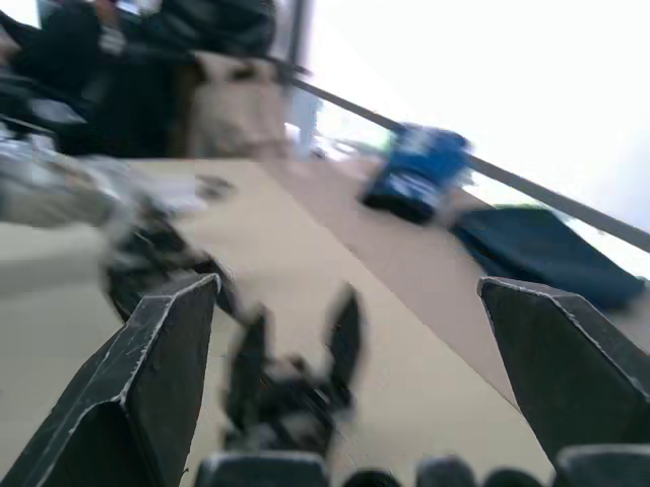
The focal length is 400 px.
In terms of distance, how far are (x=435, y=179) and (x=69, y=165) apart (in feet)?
1.810

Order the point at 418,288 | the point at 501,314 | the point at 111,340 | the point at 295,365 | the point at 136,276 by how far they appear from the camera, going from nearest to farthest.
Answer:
the point at 111,340 → the point at 501,314 → the point at 295,365 → the point at 136,276 → the point at 418,288

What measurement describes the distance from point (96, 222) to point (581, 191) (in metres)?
0.862

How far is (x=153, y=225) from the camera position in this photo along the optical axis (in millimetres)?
335

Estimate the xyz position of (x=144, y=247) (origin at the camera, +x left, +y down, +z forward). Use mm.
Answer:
(150, 3, 324)

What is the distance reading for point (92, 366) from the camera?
0.205 ft

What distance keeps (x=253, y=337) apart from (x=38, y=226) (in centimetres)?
23.4

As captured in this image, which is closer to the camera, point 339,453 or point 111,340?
point 111,340

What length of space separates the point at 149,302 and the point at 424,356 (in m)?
0.341

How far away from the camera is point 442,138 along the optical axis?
2.409ft

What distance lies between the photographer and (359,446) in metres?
0.279

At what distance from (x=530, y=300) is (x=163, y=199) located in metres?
0.358

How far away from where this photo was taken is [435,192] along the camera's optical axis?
0.660 meters

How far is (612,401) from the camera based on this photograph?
62mm

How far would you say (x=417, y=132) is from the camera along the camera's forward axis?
29.55 inches

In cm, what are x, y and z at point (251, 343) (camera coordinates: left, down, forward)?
(4.2, 5.5, 21.8)

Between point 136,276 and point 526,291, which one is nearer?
point 526,291

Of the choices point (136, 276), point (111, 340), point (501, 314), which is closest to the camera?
point (111, 340)

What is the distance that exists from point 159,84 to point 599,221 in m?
0.941

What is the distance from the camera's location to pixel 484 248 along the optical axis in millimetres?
590

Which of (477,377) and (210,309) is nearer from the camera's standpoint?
(210,309)

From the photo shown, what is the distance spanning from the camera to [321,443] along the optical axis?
0.676 feet

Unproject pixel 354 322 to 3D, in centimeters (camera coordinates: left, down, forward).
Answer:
(-1.4, 4.2, 21.1)
